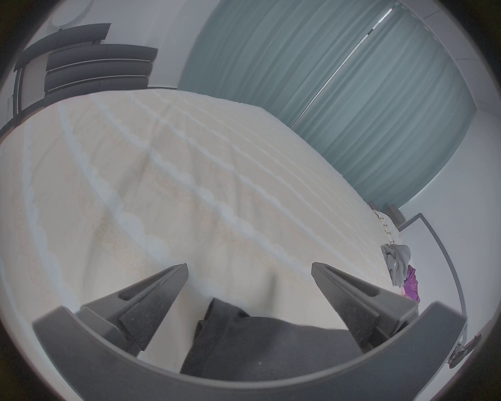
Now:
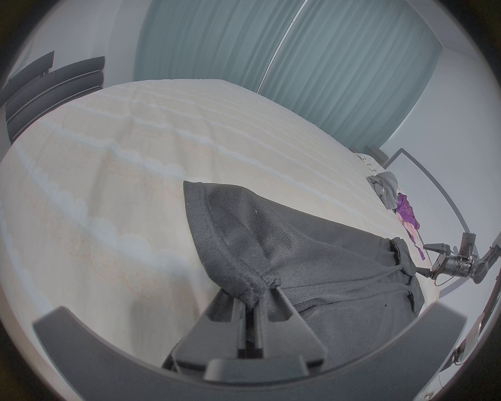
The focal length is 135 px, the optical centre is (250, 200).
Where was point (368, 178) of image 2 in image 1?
[383, 247]
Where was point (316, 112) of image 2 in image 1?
[344, 159]
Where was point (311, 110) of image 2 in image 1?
[340, 157]
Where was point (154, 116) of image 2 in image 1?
[177, 155]
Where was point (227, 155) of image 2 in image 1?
[249, 240]
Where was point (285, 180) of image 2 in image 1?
[305, 276]
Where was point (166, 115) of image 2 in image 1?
[192, 157]
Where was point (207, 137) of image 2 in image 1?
[232, 206]
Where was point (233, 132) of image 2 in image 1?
[263, 197]
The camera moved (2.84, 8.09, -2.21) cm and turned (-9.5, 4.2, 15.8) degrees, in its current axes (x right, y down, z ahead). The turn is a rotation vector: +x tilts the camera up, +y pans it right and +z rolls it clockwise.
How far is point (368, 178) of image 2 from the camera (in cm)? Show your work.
In image 1: (383, 247)
Lens distortion: too large to triangulate
Depth ≈ 54.8 cm
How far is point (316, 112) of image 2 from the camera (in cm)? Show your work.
In image 1: (344, 159)
Lens distortion: too large to triangulate
Depth ≈ 119.8 cm
